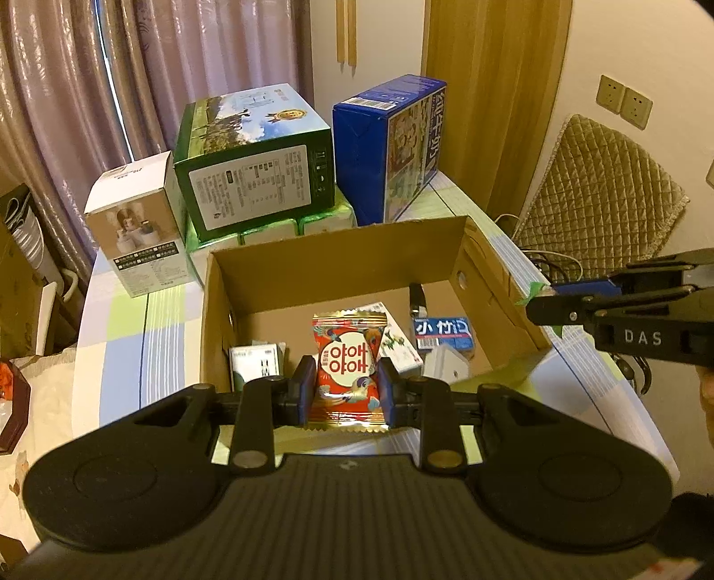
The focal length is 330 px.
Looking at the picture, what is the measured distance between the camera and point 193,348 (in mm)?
436

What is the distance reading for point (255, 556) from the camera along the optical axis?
36mm

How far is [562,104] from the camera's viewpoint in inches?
29.32

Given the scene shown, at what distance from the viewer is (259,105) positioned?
0.461 metres

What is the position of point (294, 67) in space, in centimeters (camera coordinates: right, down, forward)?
(-22.6, -91.2, 118.0)

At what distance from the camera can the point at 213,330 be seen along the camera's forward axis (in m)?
0.323

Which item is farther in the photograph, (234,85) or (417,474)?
(234,85)

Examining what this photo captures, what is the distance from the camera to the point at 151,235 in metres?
0.426

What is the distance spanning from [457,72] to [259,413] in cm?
78.3

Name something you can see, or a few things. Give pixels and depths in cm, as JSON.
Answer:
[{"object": "brown cardboard box", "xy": [339, 259], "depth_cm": 43.0}, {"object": "red foil snack packet", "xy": [347, 366], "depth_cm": 15.2}]

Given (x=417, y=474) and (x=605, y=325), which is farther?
(x=605, y=325)

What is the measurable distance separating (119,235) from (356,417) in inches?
17.67

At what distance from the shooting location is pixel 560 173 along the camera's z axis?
31.29 inches

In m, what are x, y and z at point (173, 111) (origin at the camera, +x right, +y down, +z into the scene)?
(-0.719, -0.708, 1.102)

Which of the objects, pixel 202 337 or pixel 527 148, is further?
pixel 527 148

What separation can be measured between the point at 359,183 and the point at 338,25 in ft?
2.285

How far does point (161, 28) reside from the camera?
827 millimetres

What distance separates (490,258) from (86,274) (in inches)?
70.25
